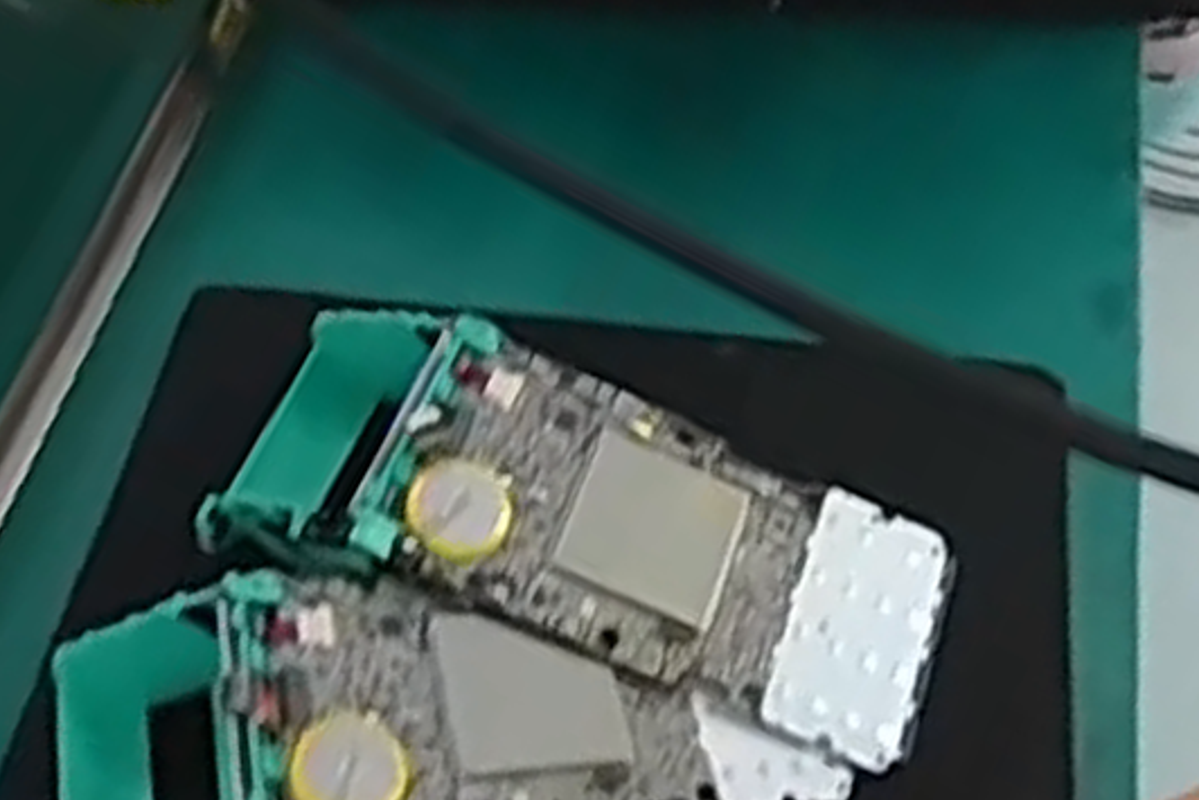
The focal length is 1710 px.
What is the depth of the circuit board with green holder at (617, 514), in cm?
41.7
